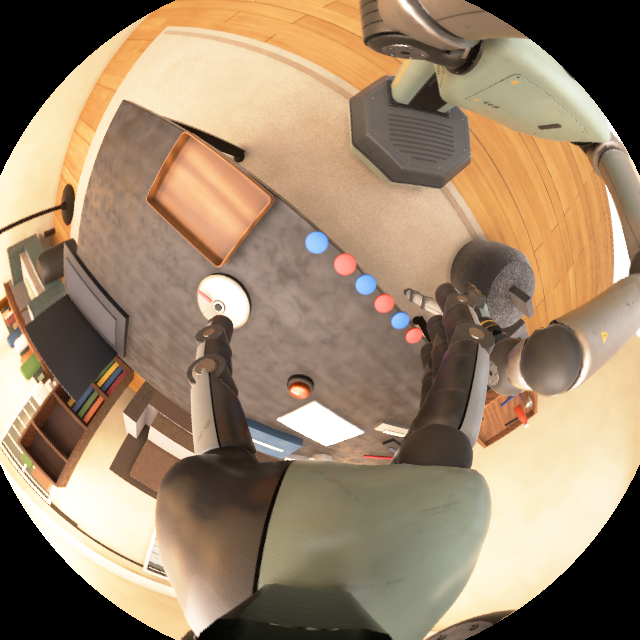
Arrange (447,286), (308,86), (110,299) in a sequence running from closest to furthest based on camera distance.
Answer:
(447,286) → (110,299) → (308,86)

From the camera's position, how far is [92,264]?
348 millimetres

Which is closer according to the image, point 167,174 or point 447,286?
point 447,286

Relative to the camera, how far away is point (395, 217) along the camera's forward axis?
919 mm

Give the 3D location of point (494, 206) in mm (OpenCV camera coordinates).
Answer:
(1005, -654, 798)

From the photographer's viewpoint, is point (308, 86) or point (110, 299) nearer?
point (110, 299)

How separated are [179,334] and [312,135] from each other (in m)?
1.003

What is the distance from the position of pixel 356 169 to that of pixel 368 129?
28.6 centimetres

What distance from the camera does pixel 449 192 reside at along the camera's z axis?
803mm

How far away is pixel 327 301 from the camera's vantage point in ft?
1.224

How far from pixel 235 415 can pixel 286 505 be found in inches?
2.18

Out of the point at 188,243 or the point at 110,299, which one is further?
the point at 110,299

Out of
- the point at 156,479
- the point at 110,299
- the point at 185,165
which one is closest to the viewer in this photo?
the point at 185,165

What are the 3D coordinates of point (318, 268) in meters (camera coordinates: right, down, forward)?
(-0.002, -0.085, 0.343)

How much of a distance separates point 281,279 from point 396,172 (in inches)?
26.28

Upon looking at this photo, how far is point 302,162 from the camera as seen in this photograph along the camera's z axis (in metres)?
0.811

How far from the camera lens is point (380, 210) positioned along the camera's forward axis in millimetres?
910

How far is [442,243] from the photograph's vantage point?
0.955 metres

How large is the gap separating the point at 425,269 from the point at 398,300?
238 mm

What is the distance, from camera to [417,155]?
0.558 m

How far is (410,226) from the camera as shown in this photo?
933 mm

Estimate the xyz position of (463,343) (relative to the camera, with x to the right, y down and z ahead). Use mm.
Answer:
(50, 8, 62)

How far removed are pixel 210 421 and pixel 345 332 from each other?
35.3 centimetres
